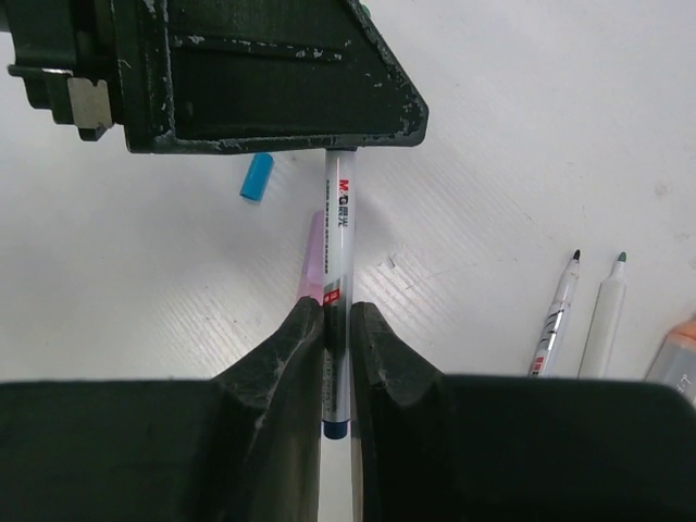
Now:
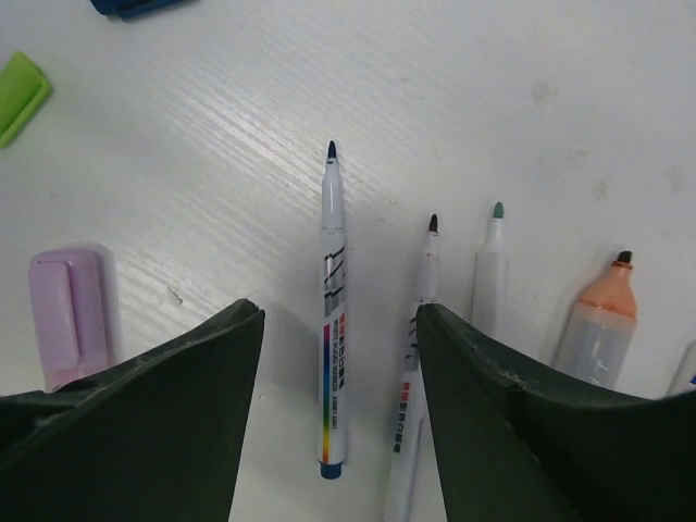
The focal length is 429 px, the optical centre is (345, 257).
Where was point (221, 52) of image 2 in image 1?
[459, 121]
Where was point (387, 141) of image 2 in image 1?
[553, 197]
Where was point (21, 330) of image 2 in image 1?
[284, 257]
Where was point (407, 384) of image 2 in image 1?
[540, 358]
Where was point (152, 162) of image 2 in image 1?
[400, 174]
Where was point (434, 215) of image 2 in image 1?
[578, 250]
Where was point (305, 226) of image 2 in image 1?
[488, 237]
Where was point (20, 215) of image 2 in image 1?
[307, 186]
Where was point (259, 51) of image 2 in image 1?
[482, 126]
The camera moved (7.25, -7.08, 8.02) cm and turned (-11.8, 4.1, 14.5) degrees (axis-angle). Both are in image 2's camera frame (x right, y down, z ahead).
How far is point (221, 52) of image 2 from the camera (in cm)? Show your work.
Match in image 1: (459, 121)
Lens distortion: small
With the camera's turn undone = (459, 121) rotated by (11.8, -4.1, -14.5) degrees = (384, -4)
Shift in x = 384 - 221 = 163 px
Pixels from centre = 384 - 345 = 39 px
Depth = (focal length * move right - pixels from centre * move ahead) / shift = (429 * 7.25 - 39 * 8.02) / 163 = (3110.25 - 312.78) / 163 = 2797.47 / 163 = 17.2 cm
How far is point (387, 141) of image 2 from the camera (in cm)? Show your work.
Match in image 1: (553, 197)
Lens distortion: small
With the camera's turn undone = (553, 197) rotated by (11.8, -4.1, -14.5) degrees = (495, 58)
Shift in x = 495 - 387 = 108 px
Pixels from centre = 495 - 345 = 150 px
Depth = (focal length * move right - pixels from centre * move ahead) / shift = (429 * 7.25 - 150 * 8.02) / 108 = (3110.25 - 1203) / 108 = 1907.25 / 108 = 17.7 cm
